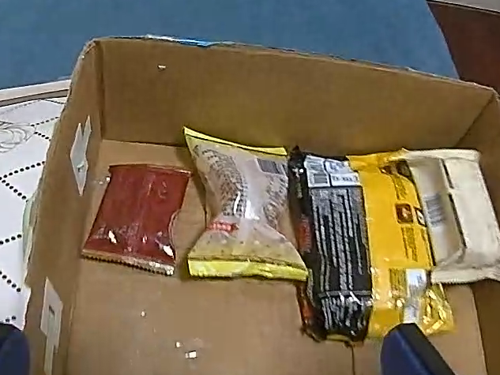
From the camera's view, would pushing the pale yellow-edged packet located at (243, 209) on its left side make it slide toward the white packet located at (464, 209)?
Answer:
Yes.
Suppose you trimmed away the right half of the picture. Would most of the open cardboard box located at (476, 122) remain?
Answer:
No.
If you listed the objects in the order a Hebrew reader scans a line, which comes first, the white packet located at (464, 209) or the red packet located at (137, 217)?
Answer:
The white packet.
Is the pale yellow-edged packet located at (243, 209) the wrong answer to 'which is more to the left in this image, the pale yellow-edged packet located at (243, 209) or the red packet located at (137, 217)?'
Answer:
Yes.
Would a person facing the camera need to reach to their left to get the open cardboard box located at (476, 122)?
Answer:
Yes.
